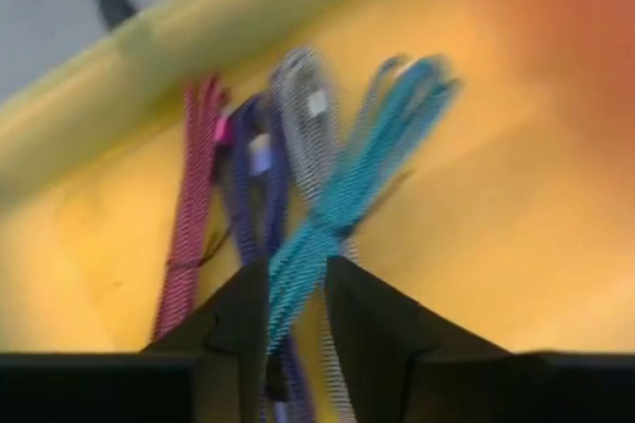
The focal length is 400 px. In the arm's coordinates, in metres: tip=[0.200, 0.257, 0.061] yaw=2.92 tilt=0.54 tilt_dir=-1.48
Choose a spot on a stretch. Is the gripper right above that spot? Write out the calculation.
Stretch: at (295, 277)
Going straight down, the gripper lands at: (310, 275)
Gap right in the picture ≈ -0.006 m
Gap up in the picture ≈ -0.001 m
Picture right, in the arm's axes = (cos(yaw), sin(yaw)) = (cos(2.92), sin(2.92)) = (-0.976, 0.220)
Picture up, in the arm's axes = (-sin(yaw), cos(yaw)) = (-0.220, -0.976)
Move = gap right × picture right + gap up × picture up = -0.006 × (-0.976, 0.220) + (-0.001) × (-0.220, -0.976) = (0.006, 0.000) m
Goal = tip + move = (0.200, 0.257) + (0.006, 0.000) = (0.206, 0.257) m
Length of the move = √(0.006² + 0.000²) = 0.006 m
Lined up (within 0.02 m)? 0.006 < 0.02, so yes
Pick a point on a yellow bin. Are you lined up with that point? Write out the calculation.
Yellow bin: at (16, 143)
Going straight down, the gripper lands at: (310, 275)
Gap right in the picture ≈ -0.116 m
Gap up in the picture ≈ 0.052 m
Picture right, in the arm's axes = (cos(yaw), sin(yaw)) = (cos(2.92), sin(2.92)) = (-0.976, 0.220)
Picture up, in the arm's axes = (-sin(yaw), cos(yaw)) = (-0.220, -0.976)
Move = gap right × picture right + gap up × picture up = -0.116 × (-0.976, 0.220) + 0.052 × (-0.220, -0.976) = (0.102, -0.076) m
Goal = tip + move = (0.200, 0.257) + (0.102, -0.076) = (0.302, 0.181) m
Length of the move = √(0.102² + (-0.076)²) = 0.127 m
Lined up (within 0.02 m)? 0.127 ≥ 0.02, so no
